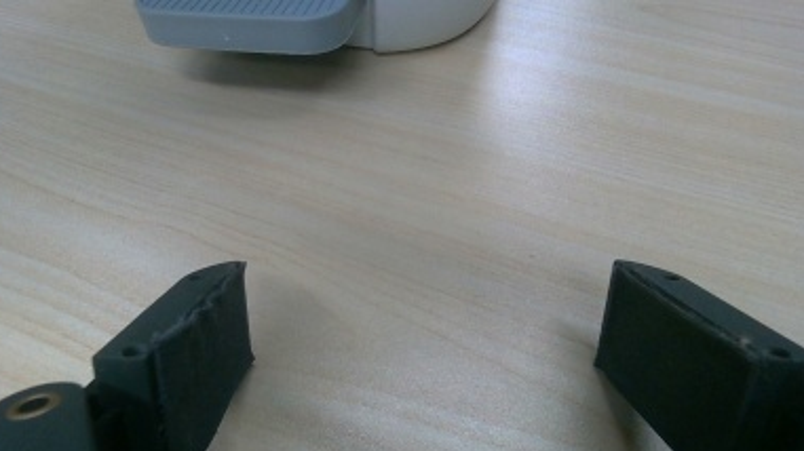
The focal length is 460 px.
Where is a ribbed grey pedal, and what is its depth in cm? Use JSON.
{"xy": [290, 26], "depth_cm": 13.3}
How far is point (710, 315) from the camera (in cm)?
6.7
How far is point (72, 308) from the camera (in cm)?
11.2
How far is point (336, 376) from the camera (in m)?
0.103
